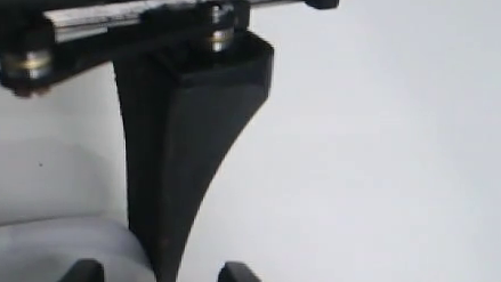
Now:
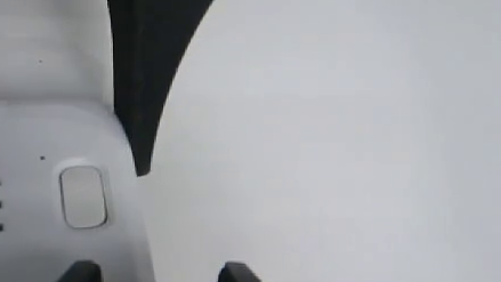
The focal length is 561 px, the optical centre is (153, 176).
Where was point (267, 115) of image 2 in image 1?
[286, 201]
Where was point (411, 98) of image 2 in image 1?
[433, 171]
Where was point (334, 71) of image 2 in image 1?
[351, 146]
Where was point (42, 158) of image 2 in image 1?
out of view
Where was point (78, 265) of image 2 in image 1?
on the gripper
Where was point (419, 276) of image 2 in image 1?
out of view
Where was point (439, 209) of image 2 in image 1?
out of view
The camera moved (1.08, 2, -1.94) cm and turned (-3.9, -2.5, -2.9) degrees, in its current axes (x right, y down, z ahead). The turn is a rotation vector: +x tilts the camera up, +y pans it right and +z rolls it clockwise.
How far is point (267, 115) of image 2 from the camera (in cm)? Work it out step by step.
Same point in image 1: (286, 201)
Lens distortion: small
Without the rotation = (286, 201) rotated by (3.9, 2.5, 2.9) degrees = (311, 170)
Disparity in y = 170 - 115 = 55 px
Pixels from centre = 170 - 176 = -6 px
Depth = (focal length * move down - pixels from centre * move ahead) / disparity = (561 * 2 - (-6) * (-1.94)) / 55 = (1122 - 11.64) / 55 = 1110.36 / 55 = 20.2 cm
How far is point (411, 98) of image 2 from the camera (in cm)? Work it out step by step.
Same point in image 1: (433, 171)
Lens distortion: small
Without the rotation = (433, 171) rotated by (3.9, 2.5, 2.9) degrees = (466, 147)
Disparity in x = 466 - 411 = 55 px
Pixels from centre = 466 - 153 = 313 px
Depth = (focal length * move right - pixels from centre * move ahead) / disparity = (561 * 1.08 - 313 * (-1.94)) / 55 = (605.88 - (-607.22)) / 55 = 1213.1 / 55 = 22.1 cm
